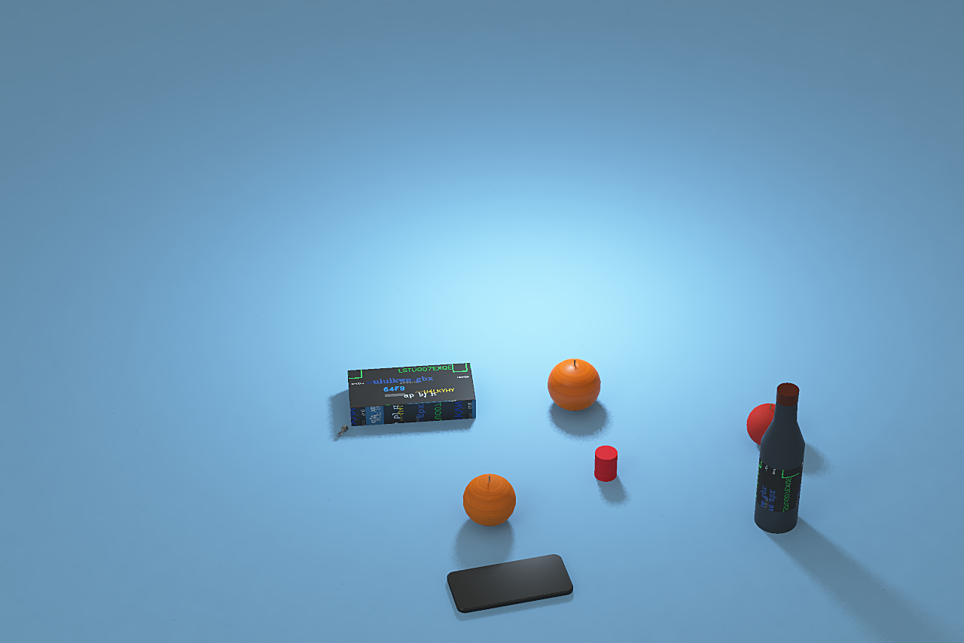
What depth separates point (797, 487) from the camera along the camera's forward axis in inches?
122.25

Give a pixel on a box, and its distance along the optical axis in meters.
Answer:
(411, 394), 3.339 meters

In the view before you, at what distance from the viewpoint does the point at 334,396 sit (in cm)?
339.5

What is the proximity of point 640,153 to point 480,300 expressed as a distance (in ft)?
1.700

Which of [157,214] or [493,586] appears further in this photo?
[157,214]

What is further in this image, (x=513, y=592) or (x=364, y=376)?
(x=364, y=376)

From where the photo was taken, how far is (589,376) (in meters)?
3.327

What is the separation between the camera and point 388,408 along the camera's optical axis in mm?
3324

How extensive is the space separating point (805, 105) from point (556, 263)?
0.677 meters

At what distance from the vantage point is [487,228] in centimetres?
375.6

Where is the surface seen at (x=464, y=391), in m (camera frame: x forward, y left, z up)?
(3.346, 0.026, -0.103)

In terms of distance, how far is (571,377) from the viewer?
10.892 ft

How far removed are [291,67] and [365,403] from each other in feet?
3.484

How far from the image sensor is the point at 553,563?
3084 millimetres

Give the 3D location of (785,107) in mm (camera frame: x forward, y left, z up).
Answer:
(4064, -545, 385)

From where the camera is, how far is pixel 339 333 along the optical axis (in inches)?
138.71

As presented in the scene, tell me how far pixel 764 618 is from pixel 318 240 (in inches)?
43.42

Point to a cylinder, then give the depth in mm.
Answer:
[605, 463], 3213 mm

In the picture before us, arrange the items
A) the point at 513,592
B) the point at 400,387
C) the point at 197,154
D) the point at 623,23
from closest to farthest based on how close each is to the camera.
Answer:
1. the point at 513,592
2. the point at 400,387
3. the point at 197,154
4. the point at 623,23
